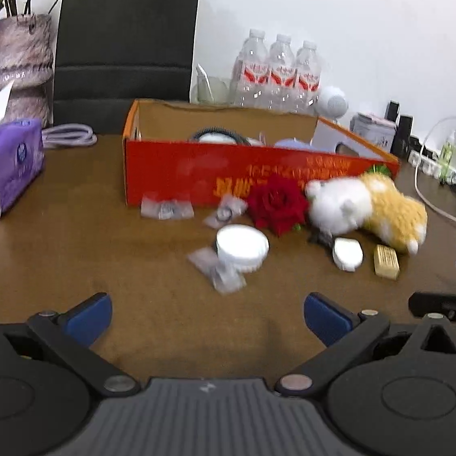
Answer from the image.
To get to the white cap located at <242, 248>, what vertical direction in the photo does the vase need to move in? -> Down
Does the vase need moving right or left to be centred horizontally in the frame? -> Right
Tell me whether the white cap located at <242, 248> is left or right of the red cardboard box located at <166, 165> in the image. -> Right
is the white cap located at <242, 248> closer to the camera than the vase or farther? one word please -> Closer
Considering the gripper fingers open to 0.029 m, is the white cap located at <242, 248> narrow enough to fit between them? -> No
